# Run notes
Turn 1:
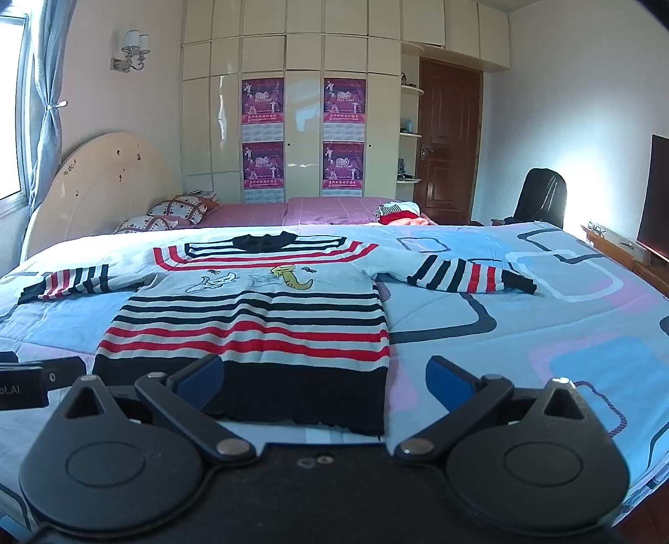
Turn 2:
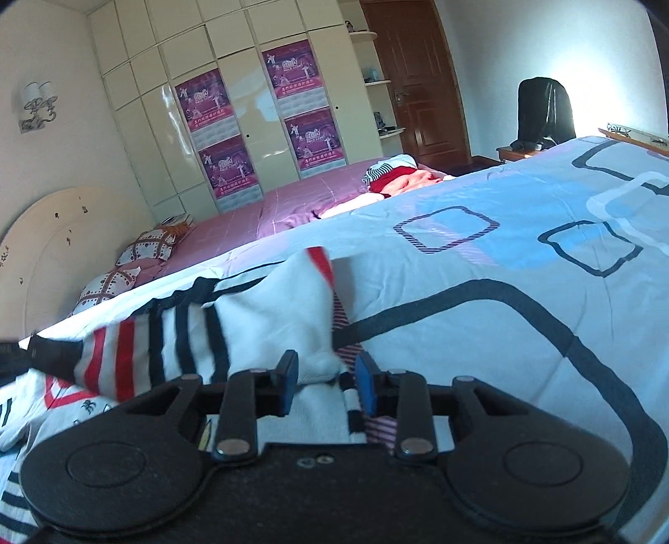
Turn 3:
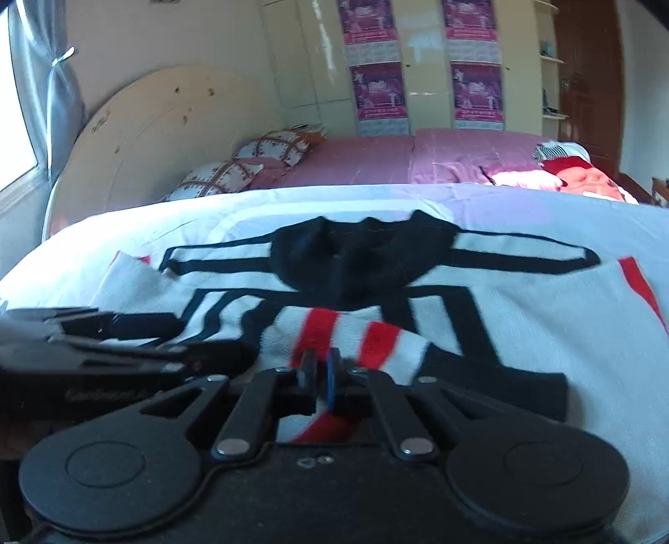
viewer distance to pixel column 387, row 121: 2.13m.
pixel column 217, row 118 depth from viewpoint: 1.48m.
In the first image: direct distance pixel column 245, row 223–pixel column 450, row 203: 2.67m.
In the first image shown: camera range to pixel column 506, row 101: 2.58m.
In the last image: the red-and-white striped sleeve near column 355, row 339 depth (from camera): 0.17m.
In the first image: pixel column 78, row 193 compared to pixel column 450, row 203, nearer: Pixel column 78, row 193.
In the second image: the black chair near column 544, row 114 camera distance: 1.66m.
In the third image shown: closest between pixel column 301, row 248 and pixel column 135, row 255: Pixel column 301, row 248.
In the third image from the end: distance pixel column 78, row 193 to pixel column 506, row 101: 3.87m.
